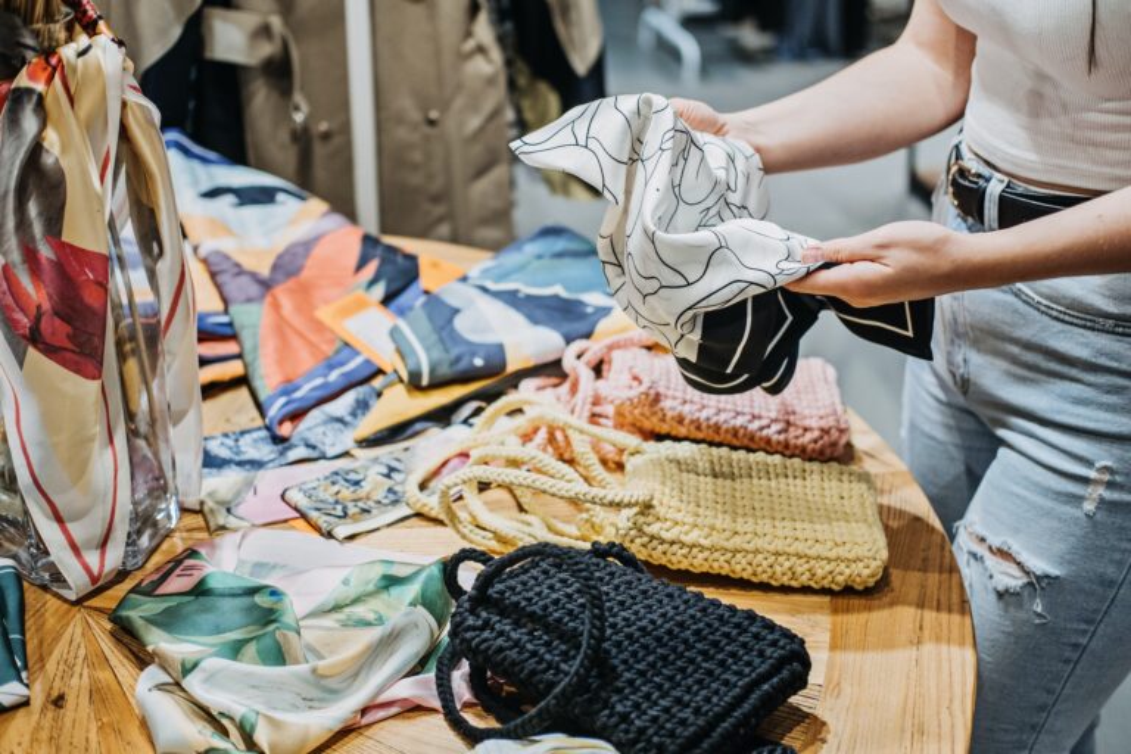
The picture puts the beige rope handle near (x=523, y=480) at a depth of 1.29 m.
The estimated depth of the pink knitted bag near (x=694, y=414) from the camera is 1.37 m.
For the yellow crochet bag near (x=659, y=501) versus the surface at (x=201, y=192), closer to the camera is the yellow crochet bag near (x=659, y=501).
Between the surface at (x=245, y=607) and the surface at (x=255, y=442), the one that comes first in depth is the surface at (x=245, y=607).
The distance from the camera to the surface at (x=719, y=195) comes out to 1.29 m.
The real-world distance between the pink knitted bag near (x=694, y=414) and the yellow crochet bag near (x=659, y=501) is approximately 0.12 m.
